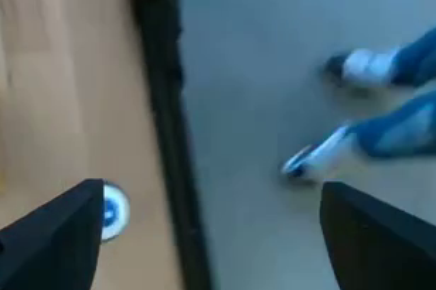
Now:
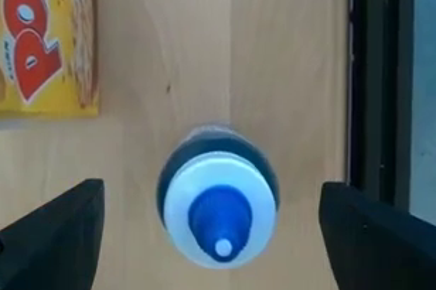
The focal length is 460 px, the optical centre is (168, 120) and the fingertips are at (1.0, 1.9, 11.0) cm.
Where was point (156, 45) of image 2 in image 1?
[35, 140]
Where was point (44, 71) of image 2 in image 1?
out of view
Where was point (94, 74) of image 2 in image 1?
out of view
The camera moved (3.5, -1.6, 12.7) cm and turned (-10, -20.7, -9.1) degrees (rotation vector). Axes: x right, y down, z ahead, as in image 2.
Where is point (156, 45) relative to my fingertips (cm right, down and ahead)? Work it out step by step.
Same point in image 1: (35, 140)
Lens distortion: small
Without the rotation = (35, 140) rotated by (10, 20.7, 9.1) degrees = (209, 52)
Disparity in x = 209 − 156 = 53 px
Pixels from centre = 209 − 168 = 41 px
Depth = (focal length × move right − pixels from centre × move ahead) / disparity = (460 × 3.5 − 41 × 12.7) / 53 = (1610 − 520.7) / 53 = 1089.3 / 53 = 20.6 cm
Right of the camera = (x − centre x) × depth / focal length = (156 − 168) × 20.6 / 460 = -0.5 cm
Down from the camera = (y − centre y) × depth / focal length = (45 − 120) × 20.6 / 460 = -3.4 cm
Offset = (right, down, depth) − fingertips = (-0.5, -3.4, 20.6) − (1.0, 1.9, 11.0) = (-1.5, -5.3, 9.6) cm
Would closing now pinch that exact spot? no
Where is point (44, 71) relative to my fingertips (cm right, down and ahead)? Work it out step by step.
Same point in image 1: out of view, so can't triangulate
Depth ≈ 13.7 cm
Right of the camera = (x − centre x) × depth / focal length = (44 − 168) × 13.7 / 460 = -3.7 cm
Down from the camera = (y − centre y) × depth / focal length = (71 − 120) × 13.7 / 460 = -1.5 cm
Offset = (right, down, depth) − fingertips = (-3.7, -1.5, 13.7) − (1.0, 1.9, 11.0) = (-4.7, -3.4, 2.7) cm
Would closing now pinch that exact spot? no
